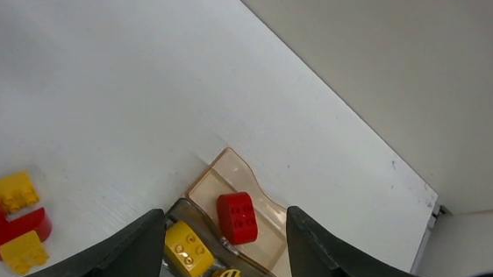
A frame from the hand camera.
<question>Looking at the picture, is the yellow lego brick seen at (186,251) to the right or to the left of the fingertips? Answer in JSON.</question>
<answer>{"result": "left"}</answer>
<question>In which direction, left or right, would the studded yellow block seen at (22,253) need to slide to be horizontally centred in this wrist-camera image? Answer in JSON.</question>
<answer>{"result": "right"}</answer>
<question>Looking at this image, if the gripper moves 30 mm forward, will the fingertips travel beyond the studded yellow block seen at (22,253)? Answer in JSON.</question>
<answer>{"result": false}</answer>
<question>The studded yellow block seen at (22,253) doesn't move. Which way, right or left, does the red lego seen at (234,207) need to travel in the image to reach it? Answer in JSON.</question>
<answer>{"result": "left"}</answer>
<question>Advancing 300 mm: do the gripper fingertips pass the red lego seen at (234,207)? Answer in JSON.</question>
<answer>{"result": true}</answer>
